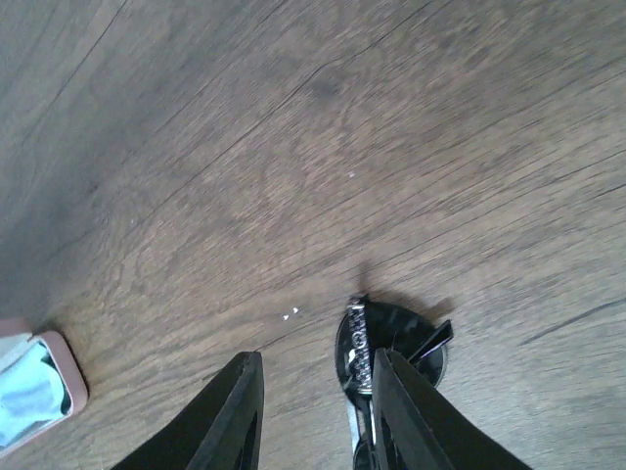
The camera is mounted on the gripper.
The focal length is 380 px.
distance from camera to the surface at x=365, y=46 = 0.182 meters
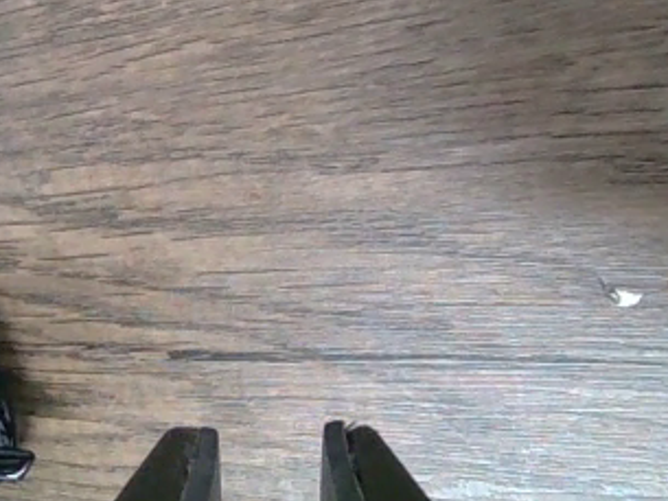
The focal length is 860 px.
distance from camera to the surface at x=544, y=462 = 0.134 meters
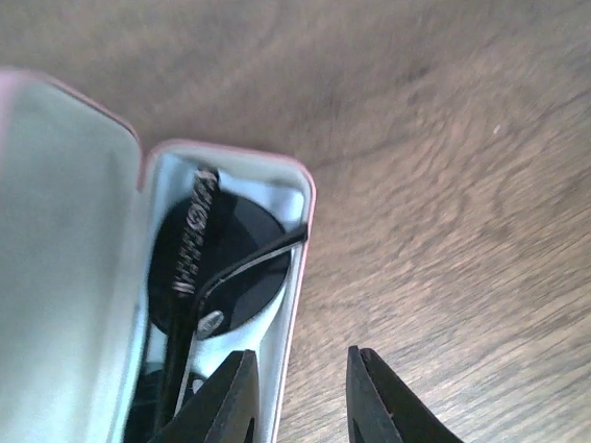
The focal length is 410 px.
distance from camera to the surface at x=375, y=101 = 0.183 meters
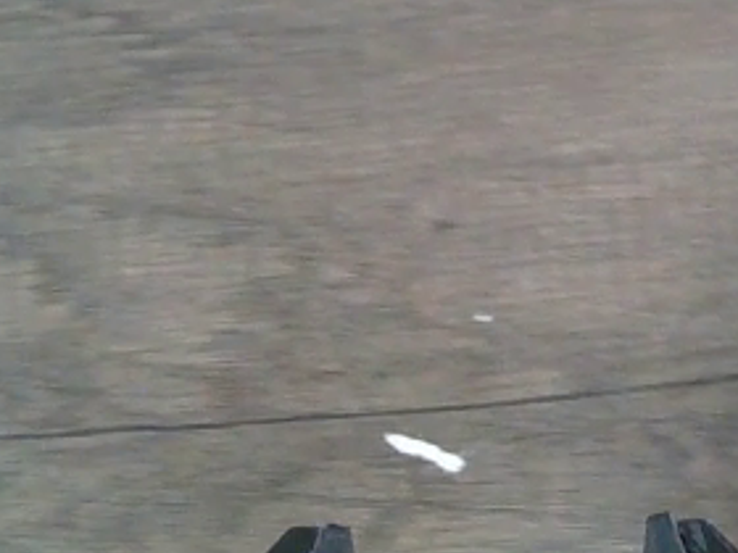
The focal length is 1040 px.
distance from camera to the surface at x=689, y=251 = 0.201 meters
